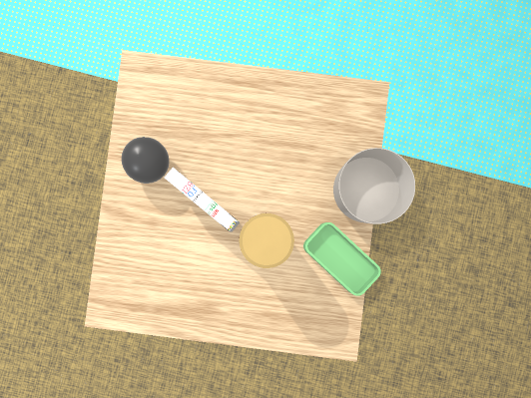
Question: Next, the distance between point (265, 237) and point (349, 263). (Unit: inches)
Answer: 7 in

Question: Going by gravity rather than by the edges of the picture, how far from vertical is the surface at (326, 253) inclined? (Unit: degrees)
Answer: 90 deg

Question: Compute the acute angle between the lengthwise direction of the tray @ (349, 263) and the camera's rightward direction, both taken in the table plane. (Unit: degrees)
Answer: 43 deg

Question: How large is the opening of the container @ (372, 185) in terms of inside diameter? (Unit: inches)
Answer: 4 in

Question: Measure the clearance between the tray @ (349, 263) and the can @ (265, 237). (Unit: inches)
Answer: 1 in

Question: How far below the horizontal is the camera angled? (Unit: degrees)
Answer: 84 deg

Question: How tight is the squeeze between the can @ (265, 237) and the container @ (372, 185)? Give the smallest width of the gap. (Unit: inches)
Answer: 4 in

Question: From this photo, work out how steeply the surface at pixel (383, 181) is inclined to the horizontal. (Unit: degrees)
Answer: 0 deg

